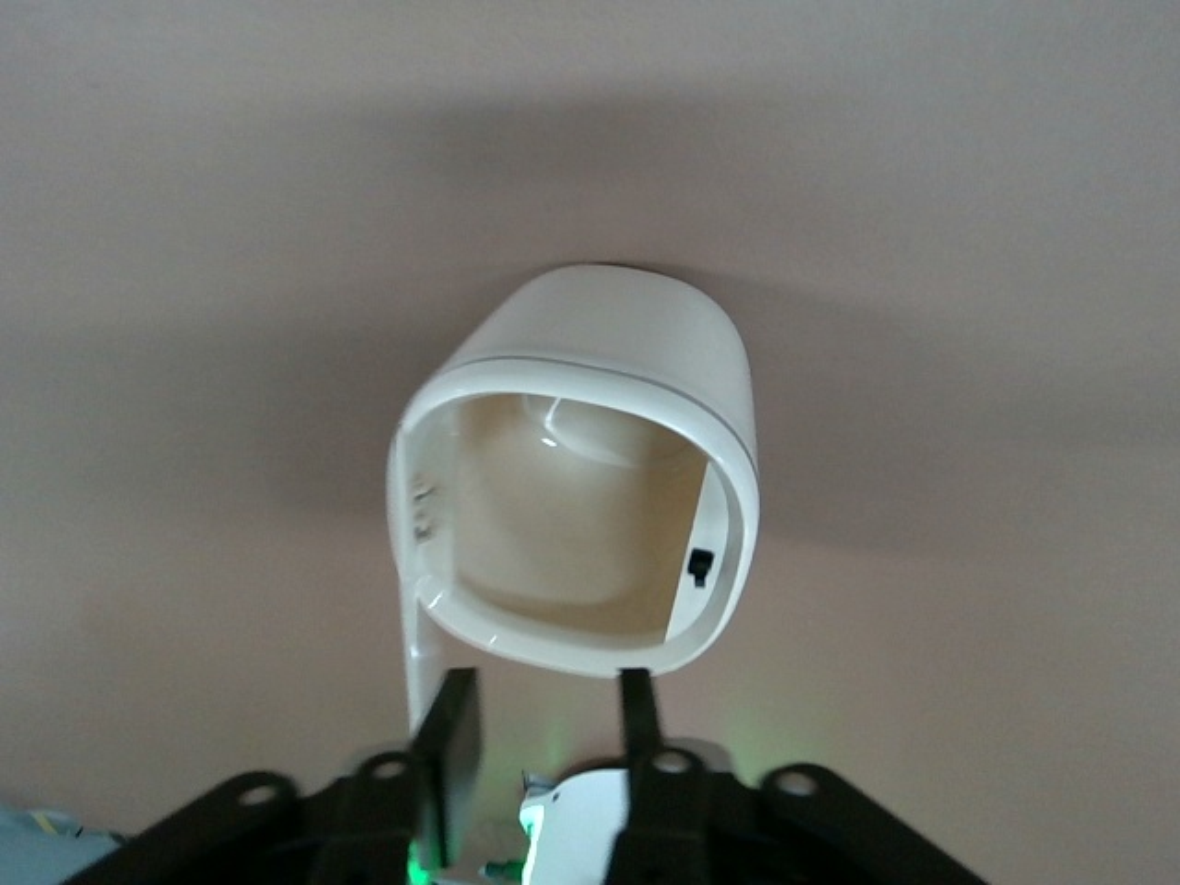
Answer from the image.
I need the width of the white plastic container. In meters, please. 0.126 meters.
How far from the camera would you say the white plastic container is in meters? 0.380 meters.
